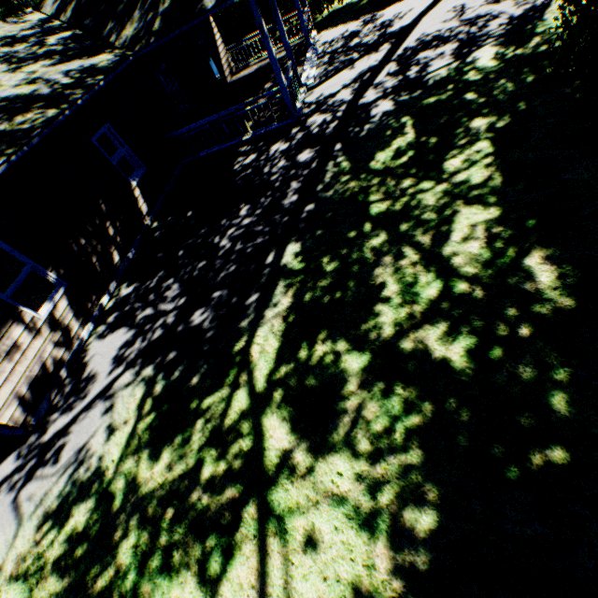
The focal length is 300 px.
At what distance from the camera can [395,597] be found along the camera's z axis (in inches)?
117

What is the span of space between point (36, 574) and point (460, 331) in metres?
7.24

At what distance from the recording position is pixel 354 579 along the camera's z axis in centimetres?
316

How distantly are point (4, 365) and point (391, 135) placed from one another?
10149mm

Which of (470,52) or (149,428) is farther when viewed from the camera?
(470,52)

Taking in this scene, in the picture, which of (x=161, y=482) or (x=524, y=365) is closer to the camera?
(x=524, y=365)

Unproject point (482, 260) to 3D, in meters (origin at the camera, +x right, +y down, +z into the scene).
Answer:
(2.92, -0.62, 4.76)

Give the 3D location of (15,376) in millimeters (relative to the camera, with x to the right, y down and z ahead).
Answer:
(-5787, 1573, 6102)

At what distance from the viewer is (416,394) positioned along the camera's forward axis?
157 inches

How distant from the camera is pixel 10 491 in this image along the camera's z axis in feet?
18.4

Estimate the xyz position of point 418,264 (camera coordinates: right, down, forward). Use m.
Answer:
(2.06, -0.59, 5.16)

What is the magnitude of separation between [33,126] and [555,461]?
10051mm

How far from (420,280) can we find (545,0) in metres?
10.8

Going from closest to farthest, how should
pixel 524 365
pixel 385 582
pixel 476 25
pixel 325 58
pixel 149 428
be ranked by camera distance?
pixel 385 582, pixel 524 365, pixel 149 428, pixel 476 25, pixel 325 58

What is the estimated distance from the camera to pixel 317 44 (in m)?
15.1

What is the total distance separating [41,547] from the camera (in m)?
4.72

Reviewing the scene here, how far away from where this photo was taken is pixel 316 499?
146 inches

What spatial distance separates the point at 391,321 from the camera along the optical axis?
4.73 m

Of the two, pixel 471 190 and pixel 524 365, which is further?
pixel 471 190

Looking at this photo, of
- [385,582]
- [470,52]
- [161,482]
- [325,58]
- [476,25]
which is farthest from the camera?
[325,58]

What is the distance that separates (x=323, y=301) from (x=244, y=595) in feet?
13.4

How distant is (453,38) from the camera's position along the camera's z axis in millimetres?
9711

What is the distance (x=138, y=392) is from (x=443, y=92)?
10422 mm
